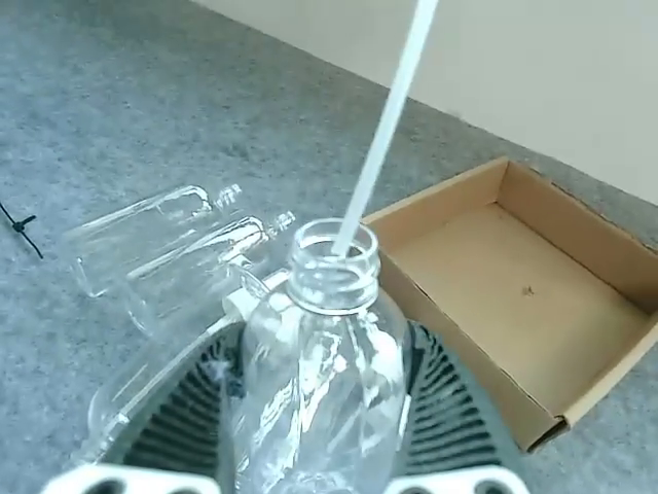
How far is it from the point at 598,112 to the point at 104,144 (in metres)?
0.412

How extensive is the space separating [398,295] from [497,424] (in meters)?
0.185

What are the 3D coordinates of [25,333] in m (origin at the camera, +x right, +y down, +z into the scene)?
(-0.167, 0.046, 0.246)

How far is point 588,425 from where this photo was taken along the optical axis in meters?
0.251

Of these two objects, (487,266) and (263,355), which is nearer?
(263,355)

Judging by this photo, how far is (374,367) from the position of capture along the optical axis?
0.360ft

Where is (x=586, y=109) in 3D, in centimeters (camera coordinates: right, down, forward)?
(21.4, -12.0, 40.4)

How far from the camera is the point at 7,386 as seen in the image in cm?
22.6

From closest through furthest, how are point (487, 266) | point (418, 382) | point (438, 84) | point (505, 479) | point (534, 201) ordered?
point (505, 479)
point (418, 382)
point (487, 266)
point (534, 201)
point (438, 84)

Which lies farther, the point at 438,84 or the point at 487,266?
the point at 438,84

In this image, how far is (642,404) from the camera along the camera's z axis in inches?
10.40

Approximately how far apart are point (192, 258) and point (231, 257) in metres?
0.024

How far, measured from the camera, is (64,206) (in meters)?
0.316

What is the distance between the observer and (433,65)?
0.462 metres

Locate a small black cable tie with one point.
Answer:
(15, 225)

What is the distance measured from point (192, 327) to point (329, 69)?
354 millimetres

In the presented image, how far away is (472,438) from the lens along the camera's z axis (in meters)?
0.084

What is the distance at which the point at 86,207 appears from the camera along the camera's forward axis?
0.318 m
